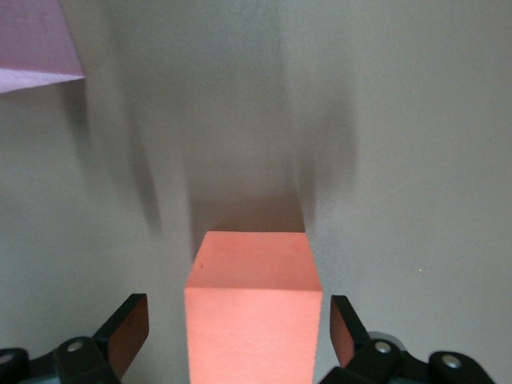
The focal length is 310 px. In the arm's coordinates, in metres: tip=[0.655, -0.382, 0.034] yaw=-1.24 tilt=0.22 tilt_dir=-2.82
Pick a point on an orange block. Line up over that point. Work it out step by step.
Orange block: at (253, 290)
Where the gripper would land: (239, 312)
Offset right in the image ~ 0.008 m
Offset up in the image ~ 0.027 m
Image right, in the arm's axes = (cos(yaw), sin(yaw)) = (cos(-1.24), sin(-1.24)) = (0.325, -0.946)
Image up, in the arm's axes = (-sin(yaw), cos(yaw)) = (0.946, 0.325)
Move = offset right * image right + offset up * image up = 0.008 * (0.325, -0.946) + 0.027 * (0.946, 0.325) = (0.028, 0.001) m
New position = tip + move = (0.655, -0.382) + (0.028, 0.001) = (0.683, -0.381) m
Distance to move = sqrt(0.028**2 + 0.001**2) = 0.028 m
Lined up to begin with (within 0.02 m)? 0.028 >= 0.02, so no
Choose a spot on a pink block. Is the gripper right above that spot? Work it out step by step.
Pink block: at (38, 52)
Where the gripper would land: (239, 312)
Offset right in the image ~ -0.083 m
Offset up in the image ~ 0.129 m
Image right, in the arm's axes = (cos(yaw), sin(yaw)) = (cos(-1.24), sin(-1.24)) = (0.325, -0.946)
Image up, in the arm's axes = (-sin(yaw), cos(yaw)) = (0.946, 0.325)
Move = offset right * image right + offset up * image up = -0.083 * (0.325, -0.946) + 0.129 * (0.946, 0.325) = (0.095, 0.120) m
New position = tip + move = (0.655, -0.382) + (0.095, 0.120) = (0.750, -0.262) m
Distance to move = sqrt(0.095**2 + 0.120**2) = 0.153 m
Lined up (within 0.02 m)? 0.153 >= 0.02, so no
